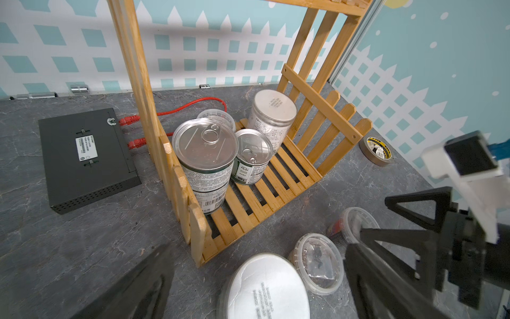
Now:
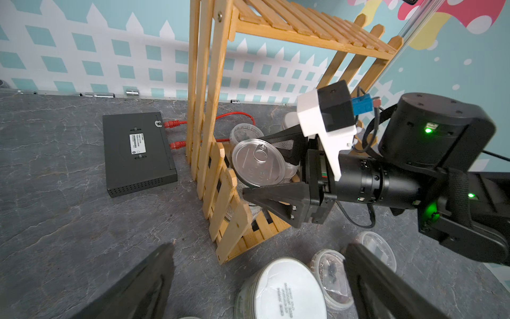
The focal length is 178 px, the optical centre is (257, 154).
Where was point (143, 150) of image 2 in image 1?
[94, 154]
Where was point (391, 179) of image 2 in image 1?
moved
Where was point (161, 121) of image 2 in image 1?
[115, 119]
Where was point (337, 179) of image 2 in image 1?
moved
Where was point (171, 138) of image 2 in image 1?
[130, 136]
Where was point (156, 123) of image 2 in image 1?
[109, 121]
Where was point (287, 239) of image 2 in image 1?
[270, 227]
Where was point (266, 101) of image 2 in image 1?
[239, 83]
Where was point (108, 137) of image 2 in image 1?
[47, 145]
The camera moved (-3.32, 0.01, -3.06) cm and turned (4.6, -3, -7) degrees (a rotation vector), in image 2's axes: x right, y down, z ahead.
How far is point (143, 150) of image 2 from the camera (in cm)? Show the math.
Same point in image 1: (94, 154)
Lens distortion: small
Corrected for the turn = (94, 154) rotated by (-4.6, 3, 7) degrees = (111, 150)
Shift in x = 111 - 143 = -32 px
Pixels from centre = 111 - 257 = -146 px
Depth = (focal length · move right - pixels from centre · move ahead) / shift = (178 · (-3.32) - (-146) · (-3.06)) / (-32) = (-590.96 - 446.76) / (-32) = -1037.72 / (-32) = 32.4 cm
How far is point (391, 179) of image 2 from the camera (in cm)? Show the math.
Same point in image 1: it moved, so can't triangulate
Estimated depth ≈ 18.6 cm
